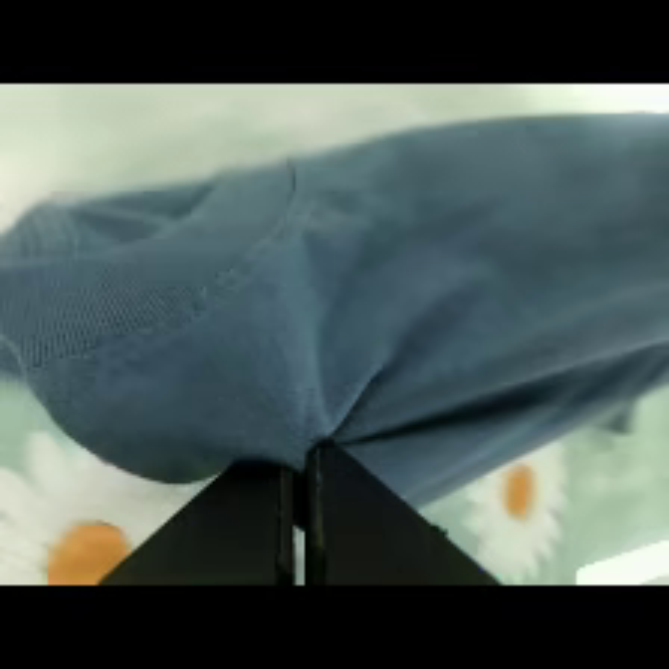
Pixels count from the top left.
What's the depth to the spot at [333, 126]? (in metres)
roughly 0.396 m
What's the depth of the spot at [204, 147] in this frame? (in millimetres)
roughly 344 mm
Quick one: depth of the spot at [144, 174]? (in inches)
roughly 12.7 in
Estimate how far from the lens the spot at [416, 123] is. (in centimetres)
roughly 43.7 cm
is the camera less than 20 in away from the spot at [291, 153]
yes
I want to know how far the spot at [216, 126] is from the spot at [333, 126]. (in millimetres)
roughly 76 mm
